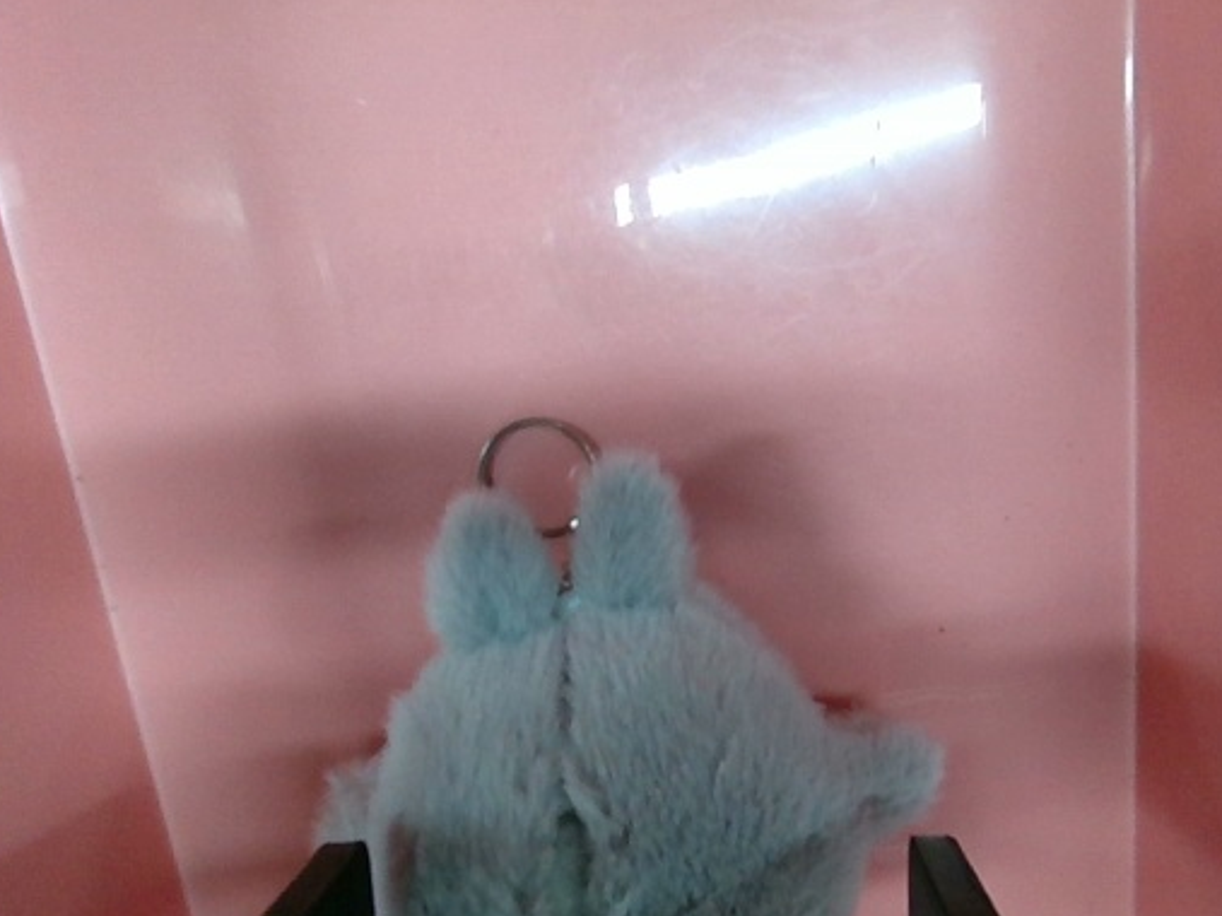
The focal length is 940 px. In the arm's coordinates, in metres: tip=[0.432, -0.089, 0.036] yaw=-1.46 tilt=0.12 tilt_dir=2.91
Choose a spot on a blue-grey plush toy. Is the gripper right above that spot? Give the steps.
Blue-grey plush toy: pixel (627, 854)
Spot straight below the gripper: (640, 859)
Offset right in the image ~ 0.001 m
Offset up in the image ~ 0.017 m
Image right, in the arm's axes = (cos(yaw), sin(yaw)) = (cos(-1.46), sin(-1.46)) = (0.111, -0.994)
Image up, in the arm's axes = (-sin(yaw), cos(yaw)) = (0.994, 0.111)
Move = offset right * image right + offset up * image up = 0.001 * (0.111, -0.994) + 0.017 * (0.994, 0.111) = (0.017, 0.001) m
New position = tip + move = (0.432, -0.089) + (0.017, 0.001) = (0.449, -0.088) m
Distance to move = sqrt(0.017**2 + 0.001**2) = 0.017 m
Lined up (within 0.02 m)? 0.017 < 0.02, so yes
